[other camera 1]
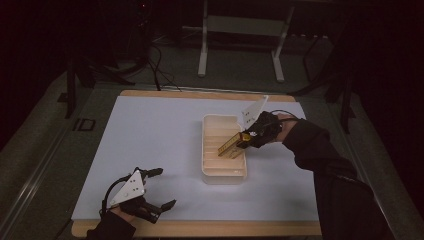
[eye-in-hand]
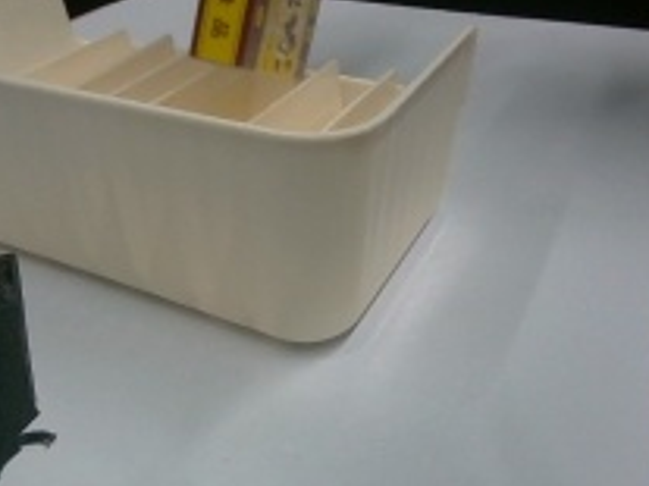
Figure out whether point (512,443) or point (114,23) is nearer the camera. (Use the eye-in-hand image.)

Point (512,443)

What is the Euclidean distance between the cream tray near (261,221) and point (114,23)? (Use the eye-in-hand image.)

0.44 m

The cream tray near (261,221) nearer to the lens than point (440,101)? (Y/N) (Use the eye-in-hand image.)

Y

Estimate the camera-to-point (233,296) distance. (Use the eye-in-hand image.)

0.25 m

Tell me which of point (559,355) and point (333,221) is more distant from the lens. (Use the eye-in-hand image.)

Point (559,355)

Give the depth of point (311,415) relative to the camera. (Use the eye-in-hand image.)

0.23 m

